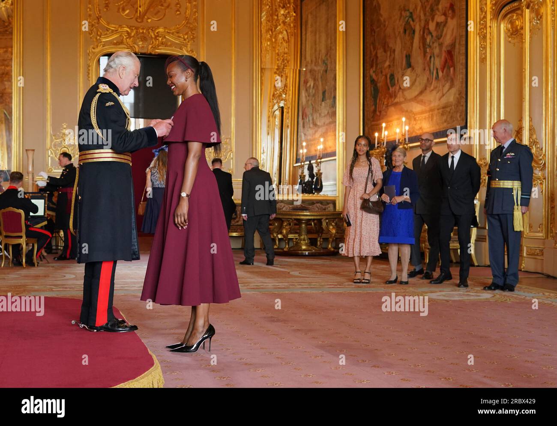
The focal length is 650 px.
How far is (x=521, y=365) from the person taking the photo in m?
3.29

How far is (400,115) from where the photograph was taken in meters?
11.2

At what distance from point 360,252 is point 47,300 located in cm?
327

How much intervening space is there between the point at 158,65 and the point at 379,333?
10476 millimetres

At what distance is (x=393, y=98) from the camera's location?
1153 cm

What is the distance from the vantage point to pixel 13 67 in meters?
12.3

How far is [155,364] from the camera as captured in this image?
9.28ft

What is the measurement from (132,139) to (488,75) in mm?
7038

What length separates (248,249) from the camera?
374 inches

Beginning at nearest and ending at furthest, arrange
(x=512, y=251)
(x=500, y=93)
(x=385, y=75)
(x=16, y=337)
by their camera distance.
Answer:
1. (x=16, y=337)
2. (x=512, y=251)
3. (x=500, y=93)
4. (x=385, y=75)

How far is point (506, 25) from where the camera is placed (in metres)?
9.20

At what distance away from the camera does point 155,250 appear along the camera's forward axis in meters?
3.55

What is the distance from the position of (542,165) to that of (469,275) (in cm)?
173

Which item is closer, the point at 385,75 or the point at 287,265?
the point at 287,265

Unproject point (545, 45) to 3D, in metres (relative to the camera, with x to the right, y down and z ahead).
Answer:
(3.34, -2.10, 8.11)

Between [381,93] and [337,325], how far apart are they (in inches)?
327

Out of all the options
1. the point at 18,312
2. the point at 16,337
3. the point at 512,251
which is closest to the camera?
the point at 16,337

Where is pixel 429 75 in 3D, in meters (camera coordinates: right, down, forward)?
(2.39, -2.18, 10.28)

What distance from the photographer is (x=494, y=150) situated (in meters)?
6.77

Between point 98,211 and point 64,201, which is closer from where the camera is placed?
point 98,211

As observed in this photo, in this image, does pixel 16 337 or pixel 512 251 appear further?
pixel 512 251

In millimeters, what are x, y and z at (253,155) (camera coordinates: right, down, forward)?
(-515, -1168, 13109)

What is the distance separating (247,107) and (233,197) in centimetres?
188
